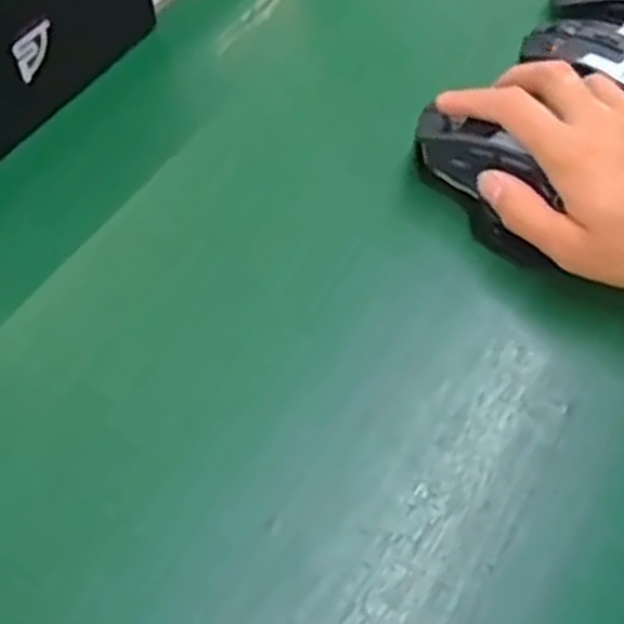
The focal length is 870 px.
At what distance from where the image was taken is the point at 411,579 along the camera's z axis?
0.35m

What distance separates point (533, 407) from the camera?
391 millimetres

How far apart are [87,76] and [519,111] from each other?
23.6 centimetres

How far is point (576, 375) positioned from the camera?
408 millimetres

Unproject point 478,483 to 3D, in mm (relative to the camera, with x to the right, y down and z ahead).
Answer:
(71, 73, 368)

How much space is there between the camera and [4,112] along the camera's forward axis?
452 millimetres

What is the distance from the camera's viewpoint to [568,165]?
39.1 cm

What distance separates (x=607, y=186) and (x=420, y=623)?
8.01 inches

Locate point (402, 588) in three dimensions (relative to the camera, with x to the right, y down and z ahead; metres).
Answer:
(0.036, 0.109, 0.344)

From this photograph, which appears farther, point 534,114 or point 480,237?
point 480,237

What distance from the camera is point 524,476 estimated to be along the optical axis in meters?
0.37

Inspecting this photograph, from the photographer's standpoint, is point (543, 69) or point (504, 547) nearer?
point (504, 547)

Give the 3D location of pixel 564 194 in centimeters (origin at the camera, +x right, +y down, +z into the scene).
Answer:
(11.7, -5.5, 39.6)

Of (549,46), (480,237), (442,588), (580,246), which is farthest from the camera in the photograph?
(549,46)

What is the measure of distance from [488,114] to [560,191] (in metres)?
0.06

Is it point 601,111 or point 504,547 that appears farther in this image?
point 601,111

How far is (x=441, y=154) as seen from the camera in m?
0.43

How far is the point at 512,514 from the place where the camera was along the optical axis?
1.198ft

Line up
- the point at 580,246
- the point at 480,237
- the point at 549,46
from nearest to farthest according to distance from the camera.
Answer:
the point at 580,246 < the point at 480,237 < the point at 549,46

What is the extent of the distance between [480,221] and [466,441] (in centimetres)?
12.4

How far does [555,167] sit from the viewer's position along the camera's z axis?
397 millimetres

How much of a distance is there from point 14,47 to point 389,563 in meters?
0.31
